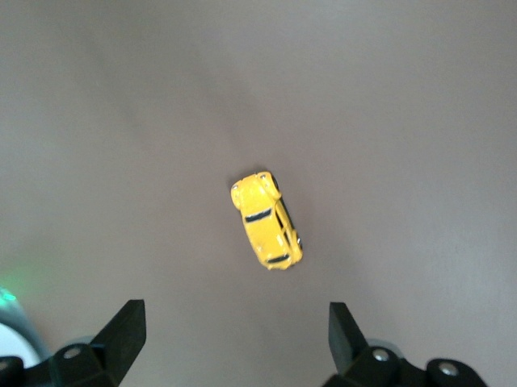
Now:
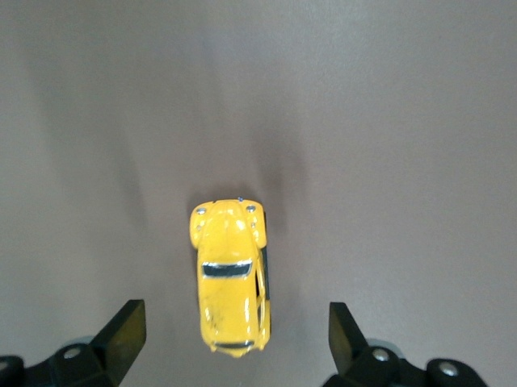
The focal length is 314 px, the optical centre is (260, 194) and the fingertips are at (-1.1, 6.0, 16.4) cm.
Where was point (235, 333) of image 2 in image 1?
[275, 252]
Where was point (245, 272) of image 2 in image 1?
[269, 214]
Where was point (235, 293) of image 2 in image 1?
[267, 228]
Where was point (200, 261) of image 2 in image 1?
[243, 216]
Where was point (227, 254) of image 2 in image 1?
[256, 207]
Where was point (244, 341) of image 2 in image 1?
[283, 255]
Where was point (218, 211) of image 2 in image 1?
[245, 184]
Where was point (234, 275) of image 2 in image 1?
[263, 218]
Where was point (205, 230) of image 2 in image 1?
[241, 197]
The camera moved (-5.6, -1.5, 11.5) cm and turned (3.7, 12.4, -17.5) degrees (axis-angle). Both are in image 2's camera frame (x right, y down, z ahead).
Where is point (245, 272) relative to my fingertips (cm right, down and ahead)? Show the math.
Same point in image 1: (269, 214)
Lens distortion: small
Without the rotation = (269, 214) rotated by (-3.7, -12.4, 17.5) degrees = (191, 226)
Shift in x = 191 - 245 = -54 px
Pixels from centre = 191 - 260 = -69 px
Depth = (focal length · move right - pixels from centre · move ahead) / shift = (314 · (-5.6) - (-69) · 11.5) / (-54) = (-1758.4 - (-793.5)) / (-54) = -964.9 / (-54) = 17.9 cm
Right of the camera = (x - centre x) · depth / focal length = (245 - 260) · 17.9 / 314 = -0.9 cm
Down from the camera = (y - centre y) · depth / focal length = (272 - 194) · 17.9 / 314 = 4.4 cm
Offset = (right, down, depth) - fingertips = (-0.9, 4.4, 17.9) - (-1.1, 6.0, 16.4) = (0.2, -1.6, 1.5) cm
If I closed now, would that point be between the fingertips? no
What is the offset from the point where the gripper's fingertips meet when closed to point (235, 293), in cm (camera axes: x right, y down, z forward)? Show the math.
Same point in image 1: (267, 228)
Lens distortion: small
Without the rotation = (267, 228) rotated by (-3.7, -12.4, 17.5) degrees = (185, 239)
Shift in y = 239 - 293 = -54 px
Pixels from centre = 239 - 194 = 45 px
Depth = (focal length · move down - pixels from centre · move ahead) / shift = (314 · (-1.5) - 45 · 11.5) / (-54) = (-471 - 517.5) / (-54) = -988.5 / (-54) = 18.3 cm
Right of the camera = (x - centre x) · depth / focal length = (235 - 260) · 18.3 / 314 = -1.5 cm
Down from the camera = (y - centre y) · depth / focal length = (293 - 194) · 18.3 / 314 = 5.8 cm
Offset = (right, down, depth) - fingertips = (-1.5, 5.8, 18.3) - (-1.1, 6.0, 16.4) = (-0.4, -0.2, 1.9) cm
If I closed now, would that point be between the fingertips? no
